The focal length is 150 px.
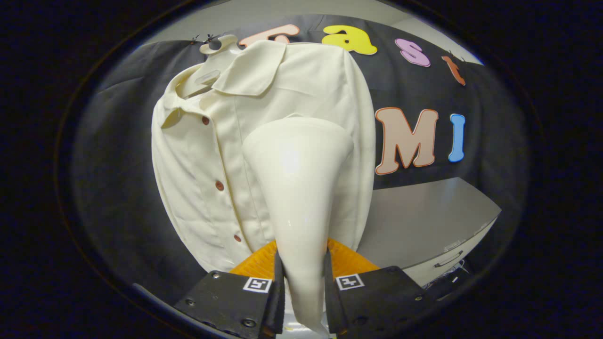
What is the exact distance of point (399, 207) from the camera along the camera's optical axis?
31.1 cm

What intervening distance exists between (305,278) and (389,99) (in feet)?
1.881

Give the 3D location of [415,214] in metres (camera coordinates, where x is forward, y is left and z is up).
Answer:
(0.273, -0.258, -0.112)

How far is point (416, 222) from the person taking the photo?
0.249 m

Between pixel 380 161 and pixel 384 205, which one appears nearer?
pixel 384 205

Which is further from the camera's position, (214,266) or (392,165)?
(392,165)

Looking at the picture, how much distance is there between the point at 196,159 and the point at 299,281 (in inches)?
7.74

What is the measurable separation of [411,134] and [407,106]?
0.124 metres

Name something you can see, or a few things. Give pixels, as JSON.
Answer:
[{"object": "black cloth wall", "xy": [118, 188]}, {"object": "hanger", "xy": [227, 44]}, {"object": "cream button-up shirt", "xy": [226, 155]}, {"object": "cream garment steamer", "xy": [297, 174]}, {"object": "grey table", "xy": [424, 221]}]

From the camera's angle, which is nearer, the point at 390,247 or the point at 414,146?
the point at 390,247

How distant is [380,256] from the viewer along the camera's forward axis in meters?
0.196

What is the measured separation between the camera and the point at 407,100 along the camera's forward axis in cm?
39.0

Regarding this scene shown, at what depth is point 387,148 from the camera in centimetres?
48.1

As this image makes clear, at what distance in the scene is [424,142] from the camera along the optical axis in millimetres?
450

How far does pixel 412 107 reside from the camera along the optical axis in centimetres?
39.8

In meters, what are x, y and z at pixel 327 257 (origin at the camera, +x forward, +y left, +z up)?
(0.095, -0.016, -0.072)

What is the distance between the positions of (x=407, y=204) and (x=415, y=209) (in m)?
0.030

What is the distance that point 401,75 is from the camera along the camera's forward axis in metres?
0.345
